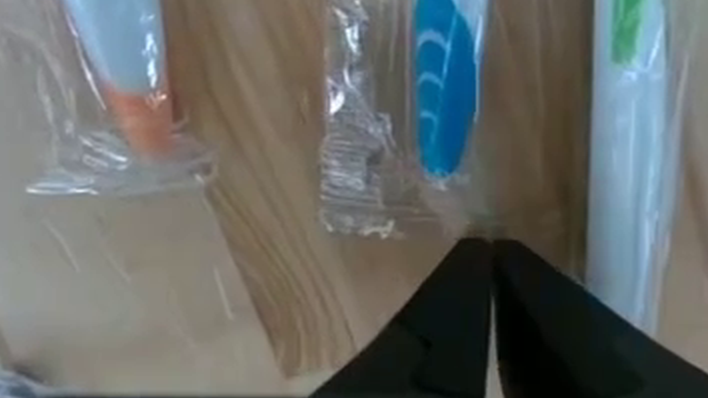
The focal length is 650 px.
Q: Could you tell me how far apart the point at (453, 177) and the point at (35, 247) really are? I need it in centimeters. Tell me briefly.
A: Just about 7.1 centimetres.
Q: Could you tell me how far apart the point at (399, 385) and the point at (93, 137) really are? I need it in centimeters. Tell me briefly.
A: Just about 7.1 centimetres.
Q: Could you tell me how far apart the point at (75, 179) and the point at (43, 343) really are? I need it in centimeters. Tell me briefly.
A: Just about 3.1 centimetres.
